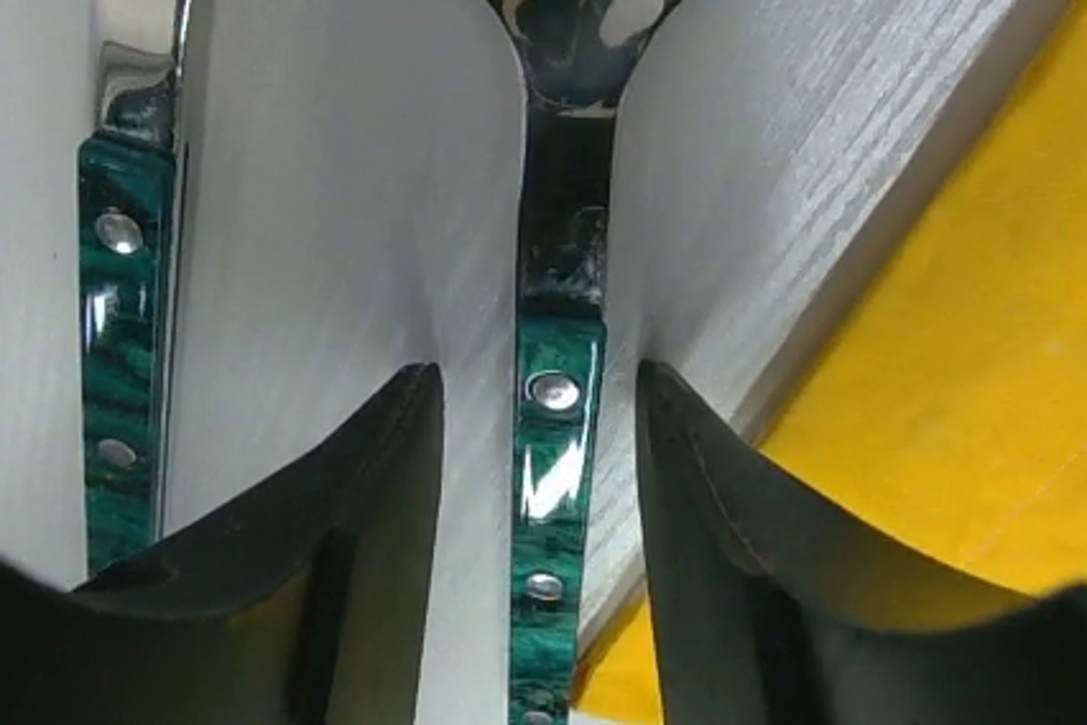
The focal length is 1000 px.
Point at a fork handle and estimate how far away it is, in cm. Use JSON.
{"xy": [126, 182], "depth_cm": 12.5}
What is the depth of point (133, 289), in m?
0.136
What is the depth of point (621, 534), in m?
0.166
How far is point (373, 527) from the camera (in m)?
0.093
